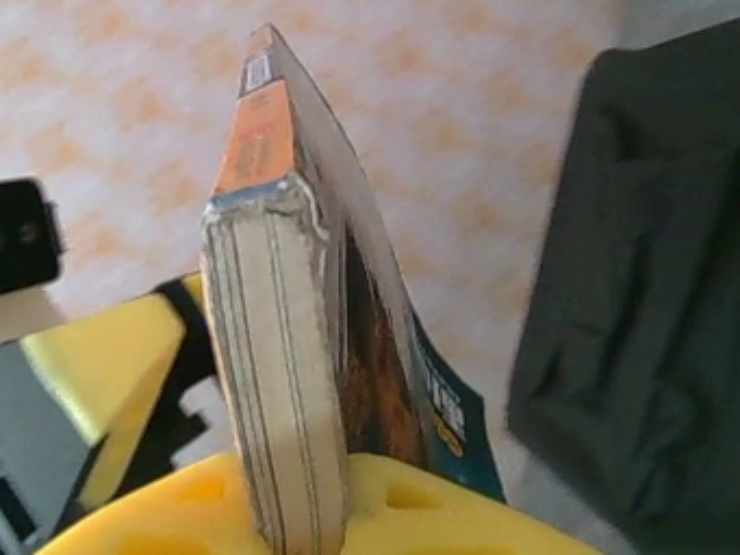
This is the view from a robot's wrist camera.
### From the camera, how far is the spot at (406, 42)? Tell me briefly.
The range from the camera to the spot at (406, 42) is 90.6 centimeters.

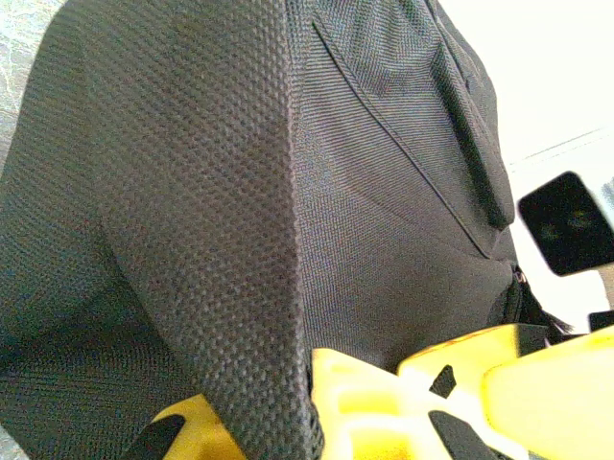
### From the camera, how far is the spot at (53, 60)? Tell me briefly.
The range from the camera to the spot at (53, 60) is 9.9 centimeters.

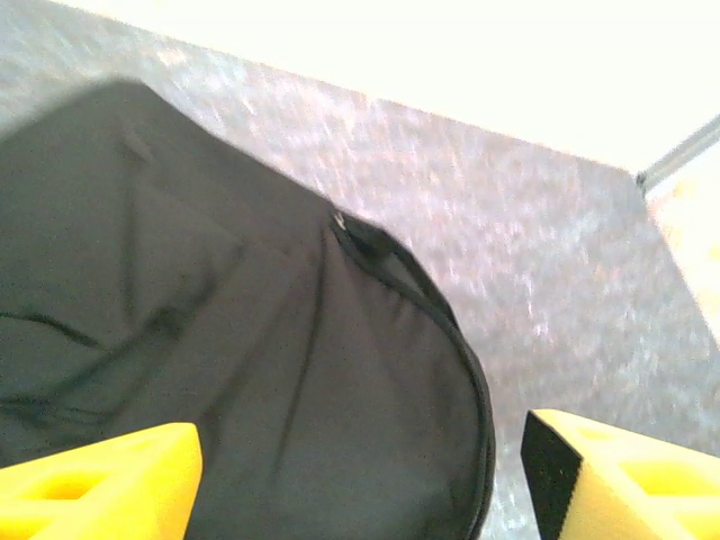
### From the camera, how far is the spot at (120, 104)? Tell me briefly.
The range from the camera to the spot at (120, 104) is 33.6 centimeters.

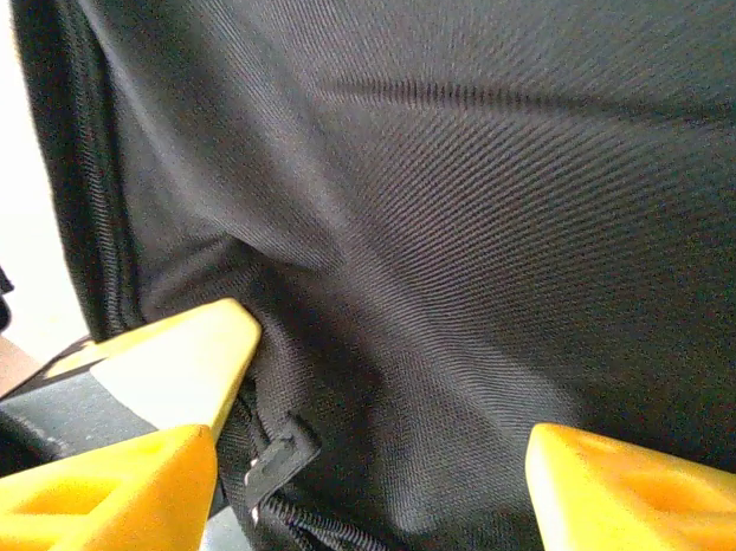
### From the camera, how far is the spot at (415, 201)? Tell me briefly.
The range from the camera to the spot at (415, 201) is 8.9 centimeters.

